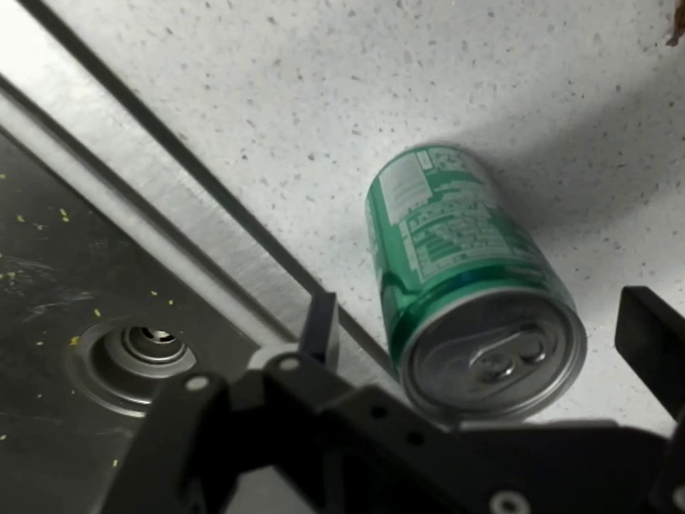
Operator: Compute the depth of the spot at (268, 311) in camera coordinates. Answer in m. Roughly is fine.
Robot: Roughly 0.28 m.
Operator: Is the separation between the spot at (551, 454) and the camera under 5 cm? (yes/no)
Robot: No.
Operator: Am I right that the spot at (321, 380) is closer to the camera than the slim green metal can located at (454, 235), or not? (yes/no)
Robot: Yes.
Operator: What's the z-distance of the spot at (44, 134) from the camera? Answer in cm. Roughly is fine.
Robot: Roughly 22 cm.
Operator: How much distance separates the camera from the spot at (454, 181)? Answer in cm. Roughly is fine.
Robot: Roughly 19 cm.
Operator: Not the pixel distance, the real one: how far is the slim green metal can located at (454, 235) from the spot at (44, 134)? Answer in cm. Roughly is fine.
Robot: Roughly 17 cm.
